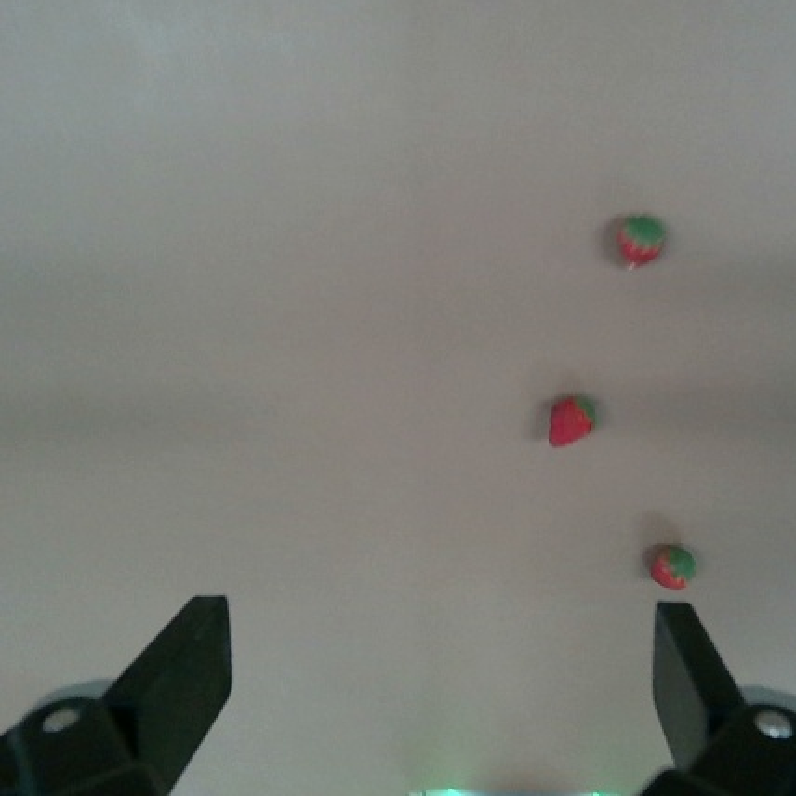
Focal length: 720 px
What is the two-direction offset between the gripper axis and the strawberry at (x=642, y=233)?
right 11.0 cm, then up 10.1 cm
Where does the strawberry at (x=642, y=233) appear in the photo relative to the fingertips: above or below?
above
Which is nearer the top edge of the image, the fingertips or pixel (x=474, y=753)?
the fingertips
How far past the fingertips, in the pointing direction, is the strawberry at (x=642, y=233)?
about 32.3 cm
